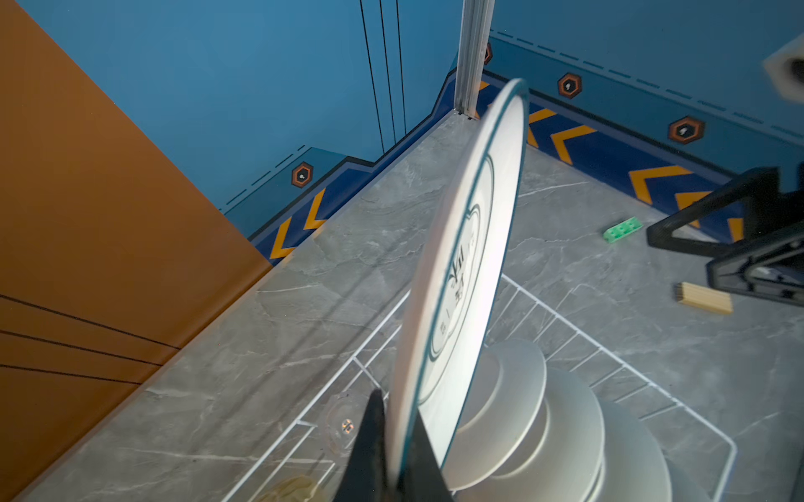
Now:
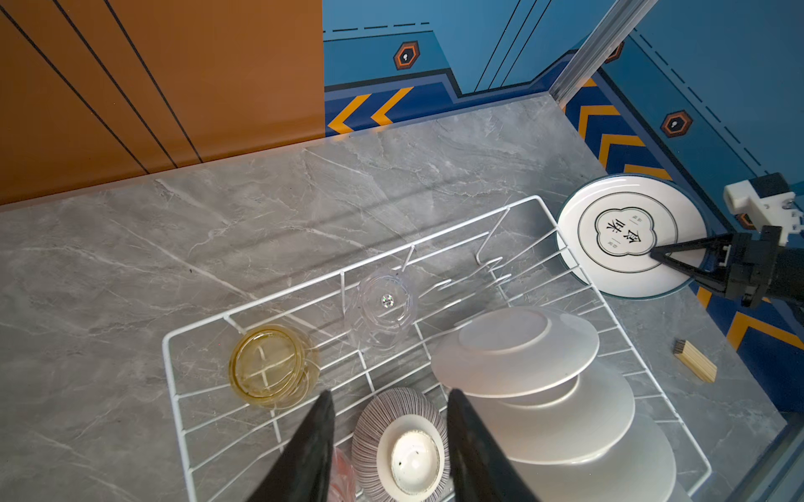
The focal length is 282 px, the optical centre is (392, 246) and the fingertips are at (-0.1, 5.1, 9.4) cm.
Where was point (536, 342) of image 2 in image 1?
[495, 397]
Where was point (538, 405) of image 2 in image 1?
[521, 465]
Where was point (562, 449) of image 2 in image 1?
out of view
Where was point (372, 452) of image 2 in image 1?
out of view
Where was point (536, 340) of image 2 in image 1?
[495, 394]
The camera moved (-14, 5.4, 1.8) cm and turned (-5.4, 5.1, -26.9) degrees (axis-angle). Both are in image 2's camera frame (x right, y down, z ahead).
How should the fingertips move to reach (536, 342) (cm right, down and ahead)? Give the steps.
In image 1: (495, 397)
Lens distortion: small
Without the rotation = (495, 397) rotated by (5.4, -5.1, 26.9) degrees = (396, 385)
Disparity in x = 396 - 536 = -140 px
Pixels from centre = 396 - 392 = 4 px
Depth = (focal length * move right - pixels from centre * move ahead) / disparity = (282 * (-14) - 4 * 1.8) / (-140) = (-3948 - 7.2) / (-140) = -3955.2 / (-140) = 28.3 cm
Right of the camera ~ 14.5 cm
Down from the camera ~ 9.1 cm
From the fingertips = (right, down, depth) - fingertips = (14.5, 9.1, 28.3) - (-0.1, 5.1, 9.4) = (14.6, 4.0, 18.9) cm
Is that point where the fingertips would close? no
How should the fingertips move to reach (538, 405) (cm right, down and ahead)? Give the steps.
In image 1: (521, 465)
Lens distortion: small
Without the rotation = (521, 465) rotated by (5.4, -5.1, 26.9) degrees = (389, 448)
Disparity in x = 389 - 538 = -149 px
Pixels from centre = 389 - 392 = -3 px
Depth = (focal length * move right - pixels from centre * move ahead) / disparity = (282 * (-14) - (-3) * 1.8) / (-149) = (-3948 - (-5.4)) / (-149) = -3942.6 / (-149) = 26.5 cm
Right of the camera ~ 13.8 cm
Down from the camera ~ 14.1 cm
From the fingertips = (right, down, depth) - fingertips = (13.8, 14.1, 26.5) - (-0.1, 5.1, 9.4) = (13.9, 9.0, 17.1) cm
Is that point where the fingertips would close? no
